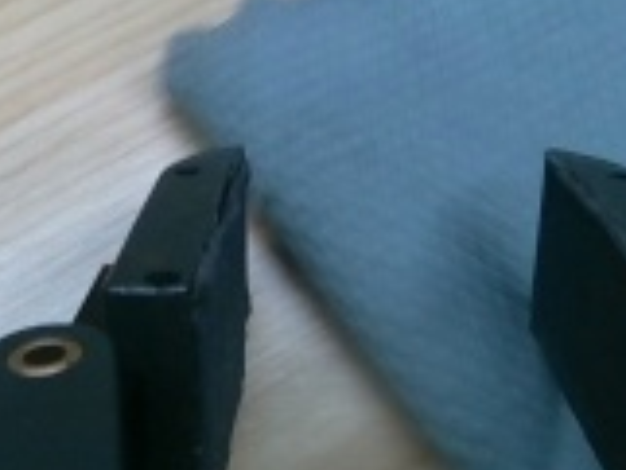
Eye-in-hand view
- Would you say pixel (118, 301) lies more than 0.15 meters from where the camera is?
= No.
